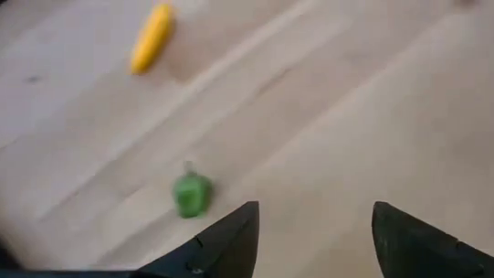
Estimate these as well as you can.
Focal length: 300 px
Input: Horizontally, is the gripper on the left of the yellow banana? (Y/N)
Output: N
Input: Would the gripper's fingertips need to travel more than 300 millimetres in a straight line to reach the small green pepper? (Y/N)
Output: N
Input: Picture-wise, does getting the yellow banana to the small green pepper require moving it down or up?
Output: Down
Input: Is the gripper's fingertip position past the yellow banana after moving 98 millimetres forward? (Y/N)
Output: N
